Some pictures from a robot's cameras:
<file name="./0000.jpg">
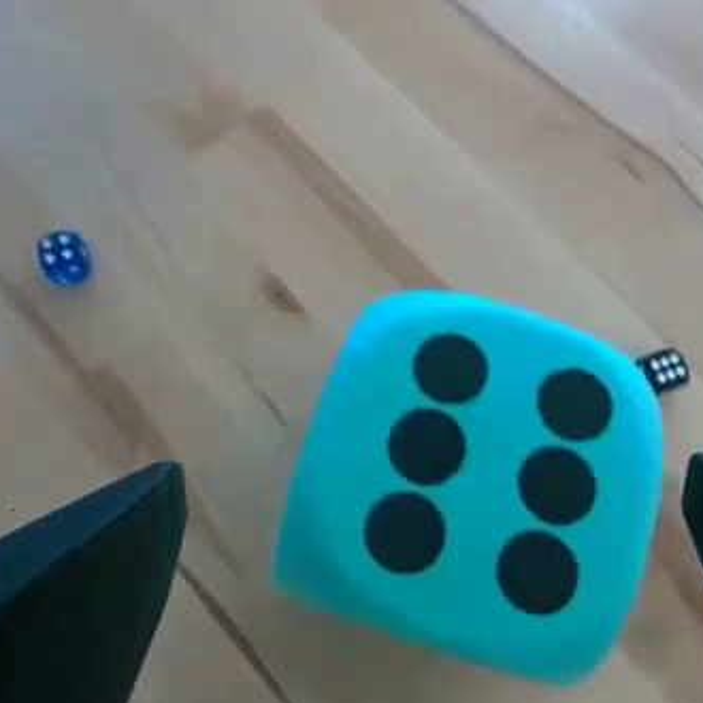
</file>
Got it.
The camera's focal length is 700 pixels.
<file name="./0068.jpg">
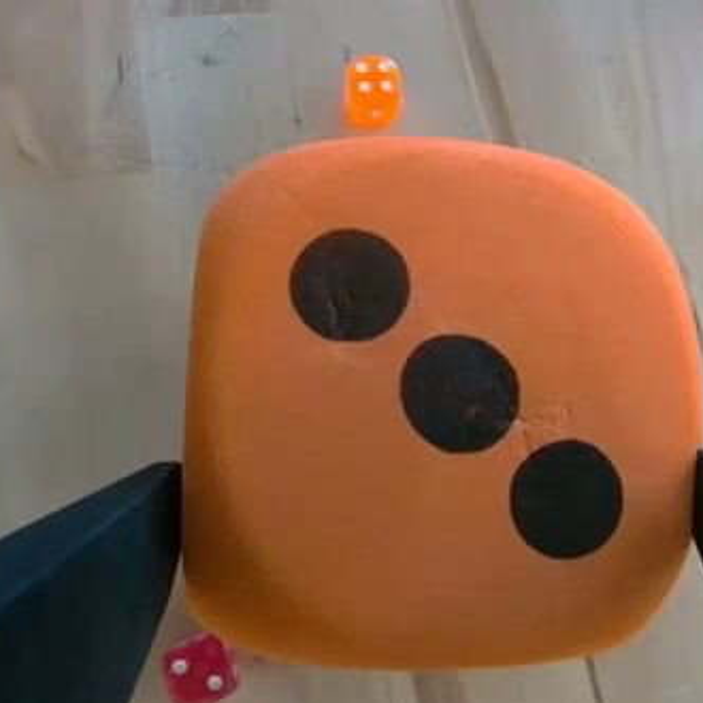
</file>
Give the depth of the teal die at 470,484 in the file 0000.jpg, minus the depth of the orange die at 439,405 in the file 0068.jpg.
4.9 cm
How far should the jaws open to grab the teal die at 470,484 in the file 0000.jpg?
7.8 cm
